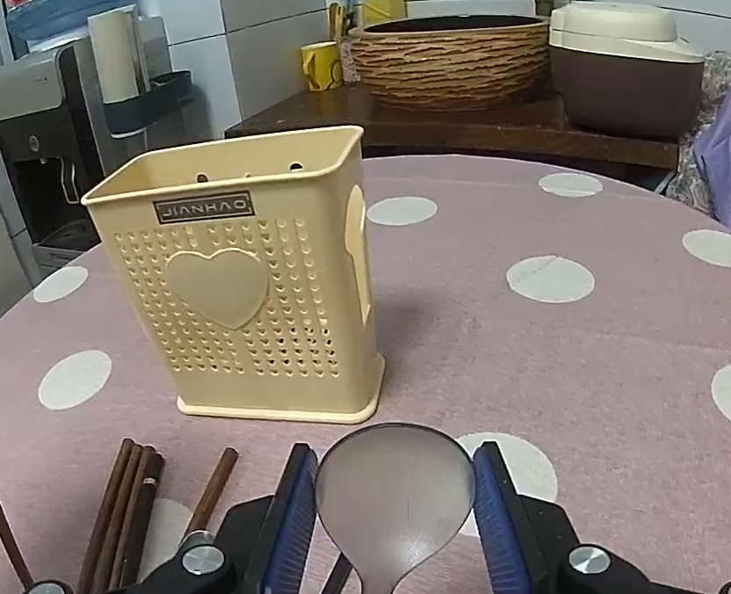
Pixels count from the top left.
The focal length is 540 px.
- Check: the pink polka-dot tablecloth seen at <614, 387> nearer than 13 centimeters to camera?
- no
- Please report the distance between the lens and pixel <526, 46>. Measure in cm.
- approximately 78.2 centimeters
- Now find how far pixel <302, 488> is from the pink polka-dot tablecloth seen at <614, 387>. Measure in cm.
- approximately 25.8 centimeters
- So how far away from us is pixel <218, 156> in this picture? Measure in cm.
- approximately 30.1 centimeters
- Which one's nearer, pixel <302, 488> or pixel <611, 443>?
- pixel <302, 488>
- Report the depth value at pixel <700, 435>. Measure in cm.
- approximately 25.9 centimeters
